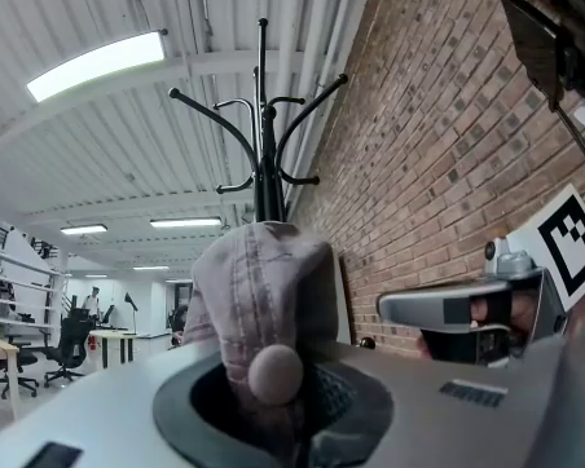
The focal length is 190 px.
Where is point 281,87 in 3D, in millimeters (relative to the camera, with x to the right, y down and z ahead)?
(-55, -1090, 1261)

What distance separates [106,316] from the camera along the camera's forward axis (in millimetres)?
3005

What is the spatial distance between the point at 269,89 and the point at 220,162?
1.223 metres

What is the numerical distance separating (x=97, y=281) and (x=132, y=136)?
387.8 centimetres

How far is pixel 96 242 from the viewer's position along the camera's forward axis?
123.92 inches

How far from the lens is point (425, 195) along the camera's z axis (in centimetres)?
74.4

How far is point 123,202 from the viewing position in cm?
266.4

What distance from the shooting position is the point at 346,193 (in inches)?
55.38

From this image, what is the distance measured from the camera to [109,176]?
6.819 feet

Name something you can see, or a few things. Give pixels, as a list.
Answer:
- little button (273, 372)

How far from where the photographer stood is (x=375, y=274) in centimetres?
110.0

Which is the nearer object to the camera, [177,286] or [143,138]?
[143,138]

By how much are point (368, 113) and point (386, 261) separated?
86.1 cm

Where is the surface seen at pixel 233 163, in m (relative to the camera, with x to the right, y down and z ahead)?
(-0.806, -0.997, 2.566)

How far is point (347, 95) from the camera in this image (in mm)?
1216

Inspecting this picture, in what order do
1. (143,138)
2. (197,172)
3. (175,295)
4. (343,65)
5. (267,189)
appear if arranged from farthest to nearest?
(175,295)
(197,172)
(143,138)
(343,65)
(267,189)

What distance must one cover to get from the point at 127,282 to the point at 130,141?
345.6 cm

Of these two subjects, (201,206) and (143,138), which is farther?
(201,206)
